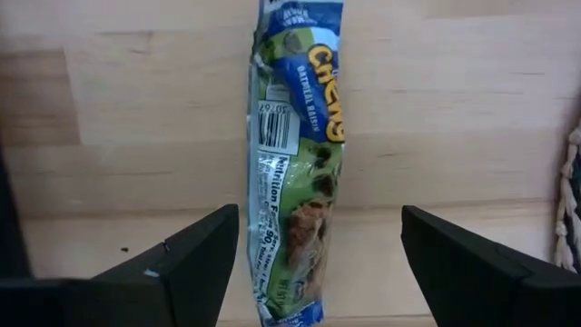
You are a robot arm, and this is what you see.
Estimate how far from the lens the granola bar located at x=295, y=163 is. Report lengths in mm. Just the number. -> 105
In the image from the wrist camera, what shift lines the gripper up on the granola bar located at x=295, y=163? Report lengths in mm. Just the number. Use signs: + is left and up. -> (+9, +20)
